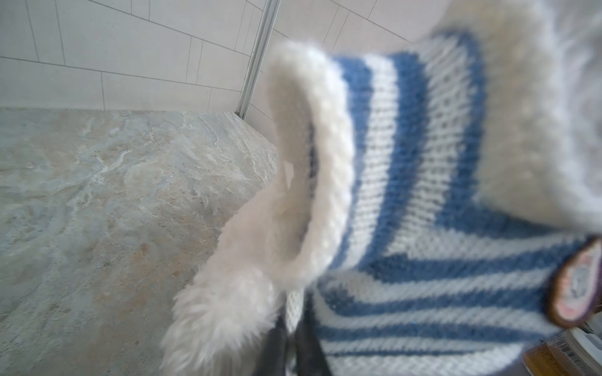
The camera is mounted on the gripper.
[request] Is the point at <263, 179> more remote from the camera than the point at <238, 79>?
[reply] no
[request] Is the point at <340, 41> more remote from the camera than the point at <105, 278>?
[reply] yes
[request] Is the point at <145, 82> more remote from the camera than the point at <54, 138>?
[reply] yes
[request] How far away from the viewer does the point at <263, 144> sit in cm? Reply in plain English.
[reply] About 74.8 centimeters from the camera.
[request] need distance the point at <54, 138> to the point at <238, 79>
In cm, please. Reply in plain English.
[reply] approx 56.5 centimeters
